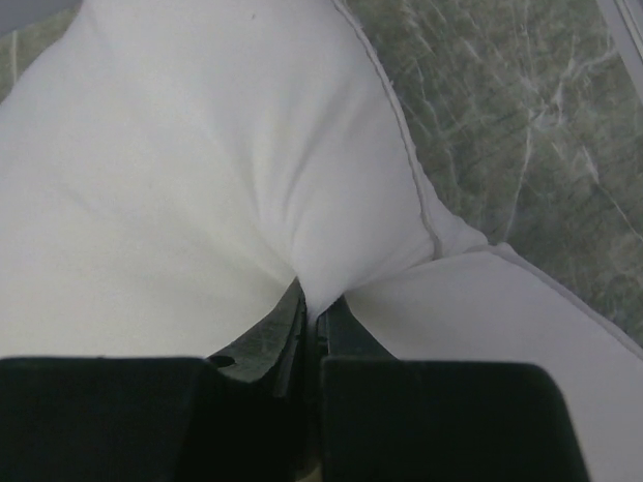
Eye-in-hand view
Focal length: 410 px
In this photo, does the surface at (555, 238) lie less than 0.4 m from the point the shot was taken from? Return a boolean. True
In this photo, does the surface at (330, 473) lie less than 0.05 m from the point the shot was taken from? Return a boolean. True
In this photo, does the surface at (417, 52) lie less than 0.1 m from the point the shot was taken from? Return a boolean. False
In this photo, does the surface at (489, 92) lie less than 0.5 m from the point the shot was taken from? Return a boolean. True
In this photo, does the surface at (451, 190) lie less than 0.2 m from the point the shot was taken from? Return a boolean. False
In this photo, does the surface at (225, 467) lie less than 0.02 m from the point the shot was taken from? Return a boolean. False
